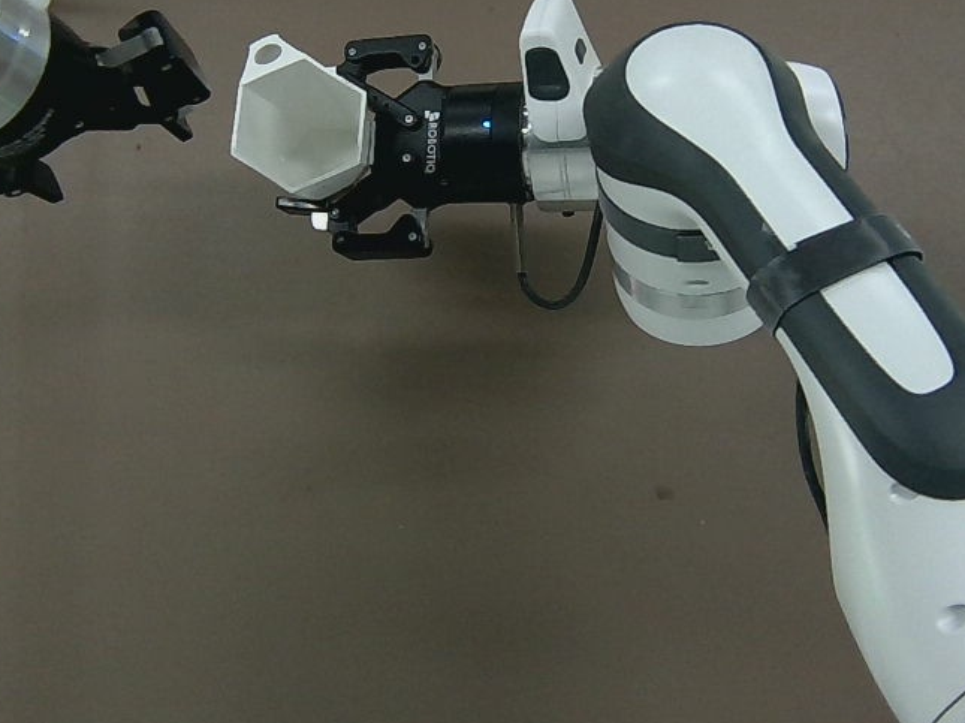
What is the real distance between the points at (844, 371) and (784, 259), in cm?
5.1
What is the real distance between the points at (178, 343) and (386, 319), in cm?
17.4
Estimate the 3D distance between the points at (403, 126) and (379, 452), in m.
0.313
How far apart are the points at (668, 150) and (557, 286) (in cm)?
39.9
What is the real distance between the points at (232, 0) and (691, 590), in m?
0.628
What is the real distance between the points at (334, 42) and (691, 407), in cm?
43.1
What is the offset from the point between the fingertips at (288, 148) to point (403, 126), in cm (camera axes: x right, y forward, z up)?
7.9, -3.2, 1.1
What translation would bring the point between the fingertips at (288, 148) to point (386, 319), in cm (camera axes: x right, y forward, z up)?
5.0, 16.6, -12.2
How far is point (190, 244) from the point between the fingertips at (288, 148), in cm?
21.4
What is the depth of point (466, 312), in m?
0.847
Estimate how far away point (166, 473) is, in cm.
84.0
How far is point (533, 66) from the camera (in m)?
0.573
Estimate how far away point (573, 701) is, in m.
0.819
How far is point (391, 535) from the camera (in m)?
0.838
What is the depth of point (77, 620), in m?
0.820
